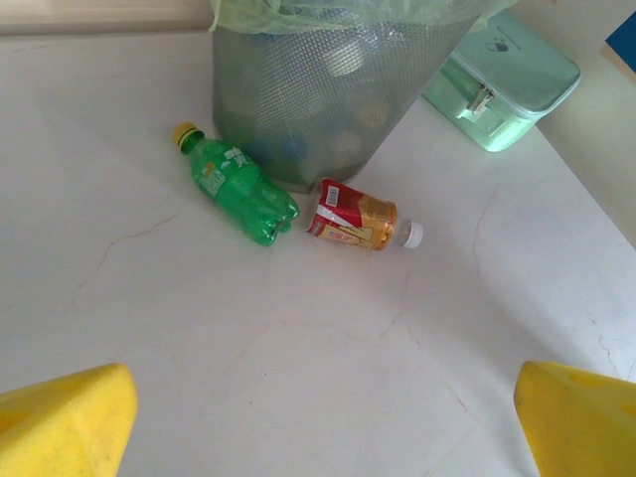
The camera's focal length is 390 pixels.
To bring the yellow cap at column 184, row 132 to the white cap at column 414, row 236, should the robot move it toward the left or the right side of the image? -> Right.
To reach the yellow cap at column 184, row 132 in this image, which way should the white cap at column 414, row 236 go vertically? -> Up.
